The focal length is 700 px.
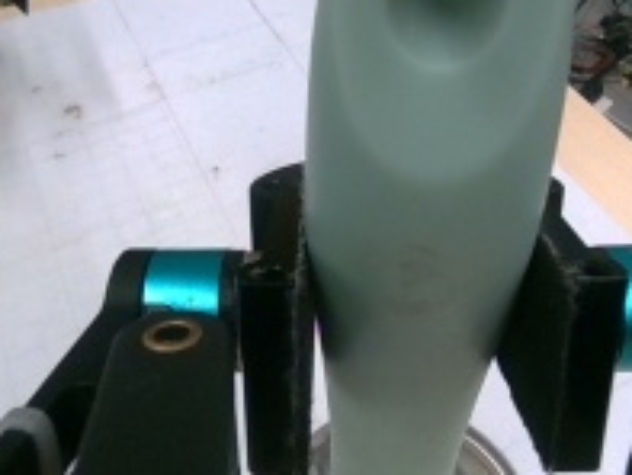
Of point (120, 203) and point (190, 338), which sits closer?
point (190, 338)

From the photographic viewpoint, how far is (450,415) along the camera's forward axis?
11.1 cm

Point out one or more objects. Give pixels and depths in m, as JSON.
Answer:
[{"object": "pale green handle", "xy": [434, 149], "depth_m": 0.071}]

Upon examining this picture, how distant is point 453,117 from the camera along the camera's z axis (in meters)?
0.069

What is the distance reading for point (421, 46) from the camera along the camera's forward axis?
68mm

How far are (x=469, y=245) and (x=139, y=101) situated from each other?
58.4 cm

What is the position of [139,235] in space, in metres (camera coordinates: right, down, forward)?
(-0.131, -0.002, 0.521)

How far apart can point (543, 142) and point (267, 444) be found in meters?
0.052

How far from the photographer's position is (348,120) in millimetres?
72

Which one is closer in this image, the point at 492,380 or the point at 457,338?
the point at 457,338

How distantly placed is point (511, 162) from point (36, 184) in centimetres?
54.8

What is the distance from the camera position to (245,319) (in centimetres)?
8.4

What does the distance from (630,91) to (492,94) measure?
5.527 feet

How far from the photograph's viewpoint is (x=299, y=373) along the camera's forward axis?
0.290 ft

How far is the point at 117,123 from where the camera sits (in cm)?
60.2

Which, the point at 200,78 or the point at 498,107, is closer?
the point at 498,107

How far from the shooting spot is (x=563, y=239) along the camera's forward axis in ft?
0.292

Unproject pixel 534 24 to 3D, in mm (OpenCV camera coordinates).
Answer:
(21, -20, 65)
